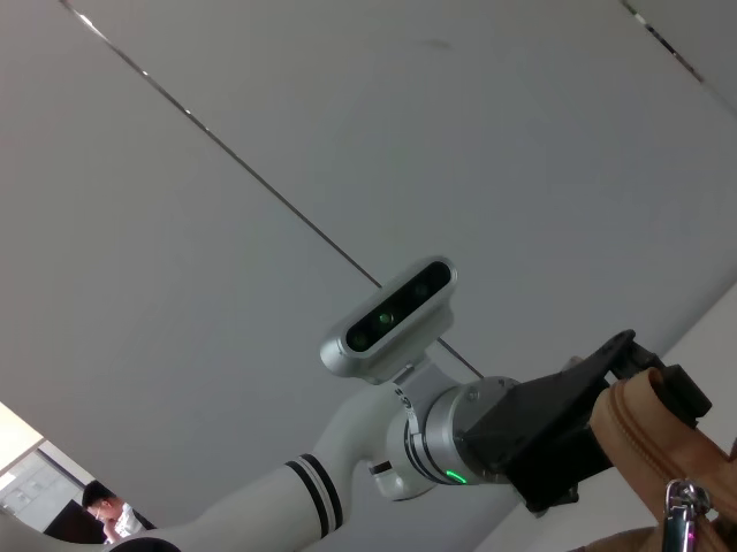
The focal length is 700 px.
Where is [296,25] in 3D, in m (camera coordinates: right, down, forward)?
(-0.087, -0.275, 0.765)

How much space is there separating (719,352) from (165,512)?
63.0cm

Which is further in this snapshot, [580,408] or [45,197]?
[45,197]

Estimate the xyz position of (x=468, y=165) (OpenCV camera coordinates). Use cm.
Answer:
(10.3, -12.7, 78.6)

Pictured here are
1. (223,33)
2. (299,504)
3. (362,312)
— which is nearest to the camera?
(362,312)

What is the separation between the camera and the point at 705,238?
2.642ft

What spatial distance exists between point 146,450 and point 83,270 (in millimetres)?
214

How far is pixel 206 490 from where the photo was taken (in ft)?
2.639

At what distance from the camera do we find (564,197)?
0.794 m

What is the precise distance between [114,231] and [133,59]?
0.619ft

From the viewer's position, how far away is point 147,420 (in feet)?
2.604

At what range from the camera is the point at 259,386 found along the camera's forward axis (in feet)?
2.612

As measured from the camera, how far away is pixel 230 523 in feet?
1.445

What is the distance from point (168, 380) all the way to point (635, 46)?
0.641m

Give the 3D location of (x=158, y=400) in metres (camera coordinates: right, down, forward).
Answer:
(-0.246, 0.140, 0.792)

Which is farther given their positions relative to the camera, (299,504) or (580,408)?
(299,504)

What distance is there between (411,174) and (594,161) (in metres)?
0.208

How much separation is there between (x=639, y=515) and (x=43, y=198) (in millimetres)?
686

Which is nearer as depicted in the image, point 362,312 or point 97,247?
point 362,312

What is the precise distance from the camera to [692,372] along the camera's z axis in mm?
739

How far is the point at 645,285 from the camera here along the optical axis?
80.7cm

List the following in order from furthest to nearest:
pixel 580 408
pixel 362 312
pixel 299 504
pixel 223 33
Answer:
pixel 223 33 → pixel 299 504 → pixel 362 312 → pixel 580 408

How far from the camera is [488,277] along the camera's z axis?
79.9 cm
